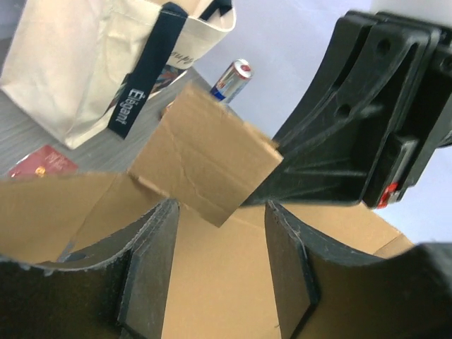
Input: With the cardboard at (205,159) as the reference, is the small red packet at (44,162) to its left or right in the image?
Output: left
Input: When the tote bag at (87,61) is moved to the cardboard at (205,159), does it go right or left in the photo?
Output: right
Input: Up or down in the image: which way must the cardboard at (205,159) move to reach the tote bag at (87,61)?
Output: up
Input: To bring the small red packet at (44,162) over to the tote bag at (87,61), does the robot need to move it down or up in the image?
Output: up
